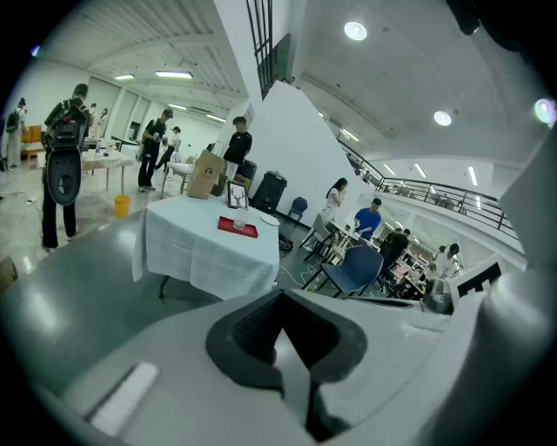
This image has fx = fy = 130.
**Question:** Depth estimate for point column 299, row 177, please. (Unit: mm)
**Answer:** 3488 mm

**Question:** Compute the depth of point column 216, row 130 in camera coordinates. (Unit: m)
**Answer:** 3.93 m

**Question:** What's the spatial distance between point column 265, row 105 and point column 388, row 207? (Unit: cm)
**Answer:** 544 cm

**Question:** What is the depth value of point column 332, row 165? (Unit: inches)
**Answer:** 136 in

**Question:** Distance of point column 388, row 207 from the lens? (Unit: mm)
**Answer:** 4208 mm

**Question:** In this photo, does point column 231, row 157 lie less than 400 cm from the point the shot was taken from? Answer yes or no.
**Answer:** Yes

